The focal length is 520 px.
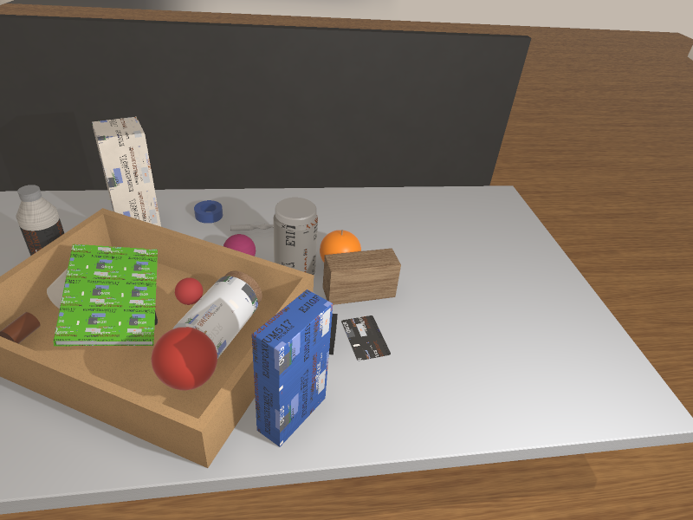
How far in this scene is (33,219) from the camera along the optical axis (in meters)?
0.80

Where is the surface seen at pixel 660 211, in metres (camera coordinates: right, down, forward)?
(1.482, -0.231, 2.436)

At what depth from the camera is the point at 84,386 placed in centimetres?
61.4

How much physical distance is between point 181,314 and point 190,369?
0.665 ft

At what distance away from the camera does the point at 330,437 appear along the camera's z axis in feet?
2.17

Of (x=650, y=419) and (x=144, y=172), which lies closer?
(x=650, y=419)

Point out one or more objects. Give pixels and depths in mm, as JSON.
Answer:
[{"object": "block", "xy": [360, 276], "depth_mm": 828}, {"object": "book", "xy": [108, 297], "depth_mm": 736}, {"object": "card", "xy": [365, 338], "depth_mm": 799}]

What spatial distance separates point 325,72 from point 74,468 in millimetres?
874

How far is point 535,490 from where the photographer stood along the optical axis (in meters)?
1.29

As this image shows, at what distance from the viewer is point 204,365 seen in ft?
2.08

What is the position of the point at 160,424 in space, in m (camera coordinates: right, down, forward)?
(-0.215, 0.190, 0.596)

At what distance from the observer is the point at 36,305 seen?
0.80 meters

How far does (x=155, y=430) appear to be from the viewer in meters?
0.61

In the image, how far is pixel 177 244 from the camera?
853mm

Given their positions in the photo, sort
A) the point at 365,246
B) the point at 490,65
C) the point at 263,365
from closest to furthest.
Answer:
the point at 263,365 → the point at 365,246 → the point at 490,65

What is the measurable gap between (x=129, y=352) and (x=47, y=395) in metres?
0.11

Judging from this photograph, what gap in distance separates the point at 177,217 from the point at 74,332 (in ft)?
1.25
